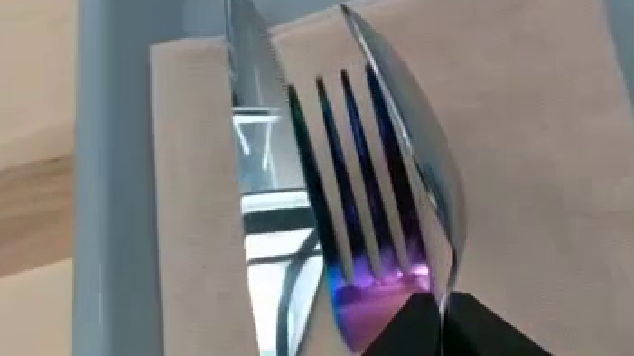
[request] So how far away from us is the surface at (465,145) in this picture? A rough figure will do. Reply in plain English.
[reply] 143 millimeters from the camera.
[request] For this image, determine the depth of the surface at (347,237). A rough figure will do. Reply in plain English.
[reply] The depth is 135 millimeters.
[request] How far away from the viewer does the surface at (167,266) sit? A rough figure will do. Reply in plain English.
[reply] Depth: 151 millimeters.
